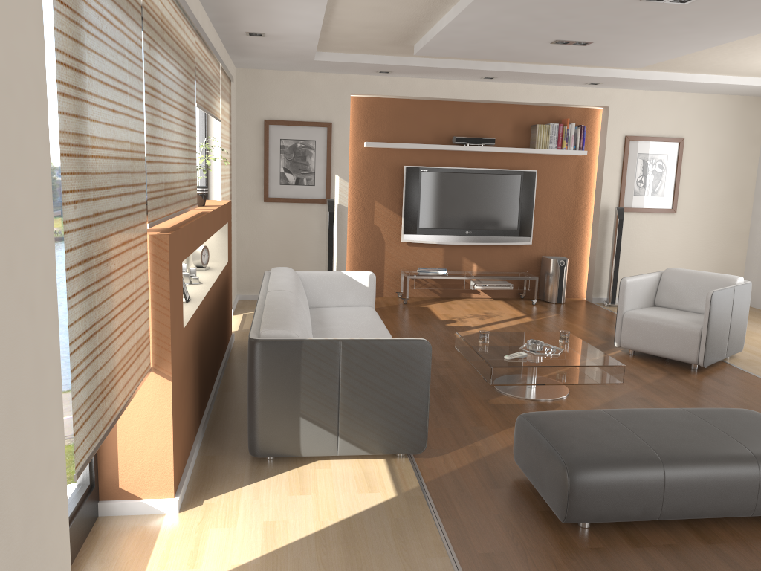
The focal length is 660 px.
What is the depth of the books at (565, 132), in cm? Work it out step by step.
Endpoints: (566, 118), (563, 149)
Actual span: about 36.5 cm
Span in pixels = sqrt((566 - 563)^2 + (149 - 118)^2) = 31 px
Depth = focal length * actual span / span in pixels = 660 * 36.5 / 31 = 777.1 cm
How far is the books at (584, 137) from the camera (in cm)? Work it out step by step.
Endpoints: (584, 125), (582, 150)
Actual span: about 29.3 cm
Span in pixels = sqrt((584 - 582)^2 + (150 - 125)^2) = 25 px
Depth = focal length * actual span / span in pixels = 660 * 29.3 / 25 = 773.5 cm
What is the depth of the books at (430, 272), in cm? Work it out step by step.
Endpoints: (417, 271), (447, 272)
Actual span: about 35.7 cm
Span in pixels = sqrt((447 - 417)^2 + (272 - 271)^2) = 30 px
Depth = focal length * actual span / span in pixels = 660 * 35.7 / 30 = 785.4 cm
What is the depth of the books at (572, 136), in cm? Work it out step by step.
Endpoints: (572, 122), (570, 150)
Actual span: about 33.2 cm
Span in pixels = sqrt((572 - 570)^2 + (150 - 122)^2) = 28 px
Depth = focal length * actual span / span in pixels = 660 * 33.2 / 28 = 782.6 cm
